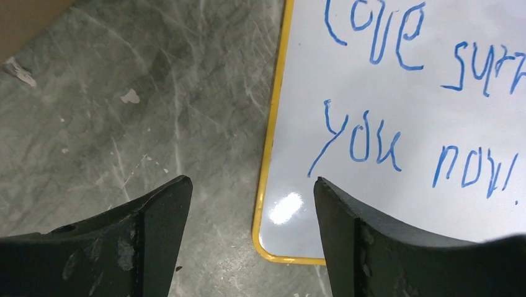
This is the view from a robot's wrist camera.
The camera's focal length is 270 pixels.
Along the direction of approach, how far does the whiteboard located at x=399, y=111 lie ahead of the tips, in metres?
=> Roughly 0.093 metres ahead of the tips.
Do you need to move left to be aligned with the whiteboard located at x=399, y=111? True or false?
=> false
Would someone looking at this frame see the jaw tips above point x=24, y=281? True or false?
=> True.
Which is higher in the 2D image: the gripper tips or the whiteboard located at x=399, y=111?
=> The whiteboard located at x=399, y=111 is higher in the 2D image.
